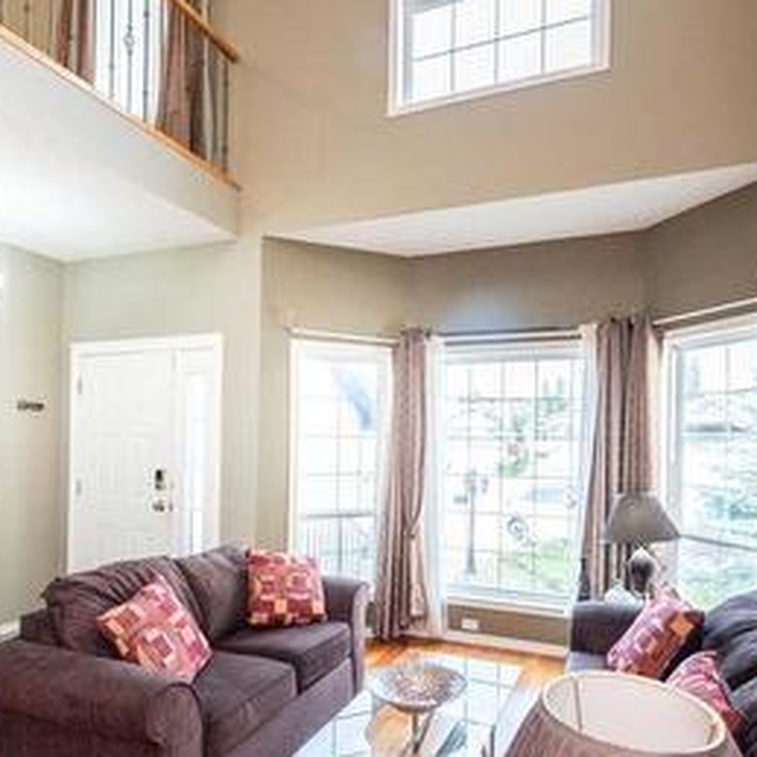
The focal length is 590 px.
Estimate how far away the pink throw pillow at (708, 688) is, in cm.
156.6
